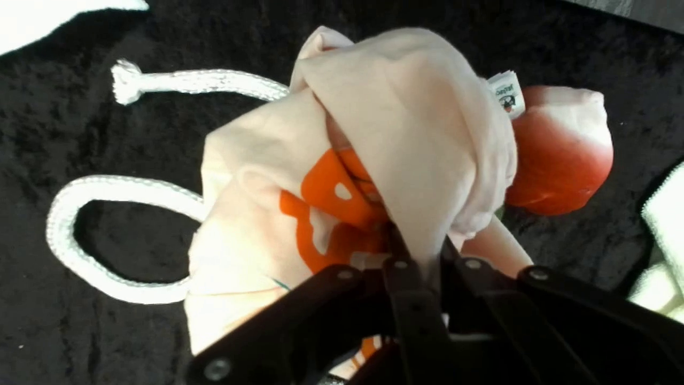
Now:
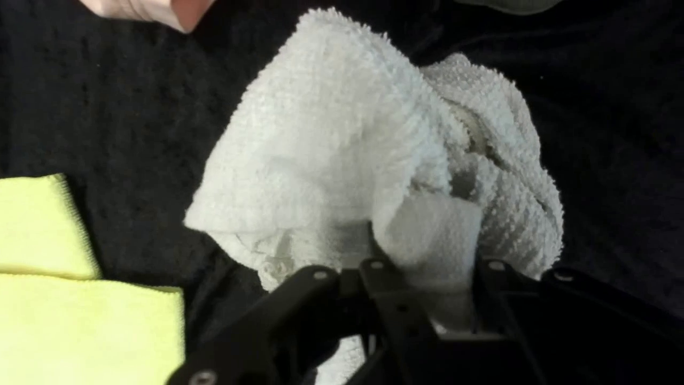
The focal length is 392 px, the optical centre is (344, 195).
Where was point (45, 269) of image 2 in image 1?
out of view
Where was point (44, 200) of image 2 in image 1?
out of view
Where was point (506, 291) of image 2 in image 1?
on the gripper
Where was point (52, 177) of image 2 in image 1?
out of view
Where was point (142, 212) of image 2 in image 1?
out of view
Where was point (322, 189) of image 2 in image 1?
out of view
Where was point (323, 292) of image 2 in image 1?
on the gripper
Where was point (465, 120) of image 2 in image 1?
out of view
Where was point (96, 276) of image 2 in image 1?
out of view
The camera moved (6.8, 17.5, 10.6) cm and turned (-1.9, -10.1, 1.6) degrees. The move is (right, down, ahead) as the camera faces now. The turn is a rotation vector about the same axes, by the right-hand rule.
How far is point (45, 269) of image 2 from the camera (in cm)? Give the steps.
Same point in image 1: out of view, so can't triangulate
Estimated depth ≈ 22.7 cm
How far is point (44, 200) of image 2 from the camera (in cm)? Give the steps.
Same point in image 1: out of view, so can't triangulate
Estimated depth ≈ 21.9 cm
